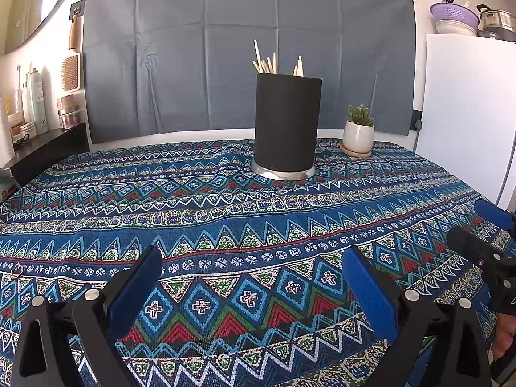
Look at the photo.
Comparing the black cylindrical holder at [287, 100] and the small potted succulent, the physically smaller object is the small potted succulent.
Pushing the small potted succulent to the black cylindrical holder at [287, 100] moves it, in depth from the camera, closer
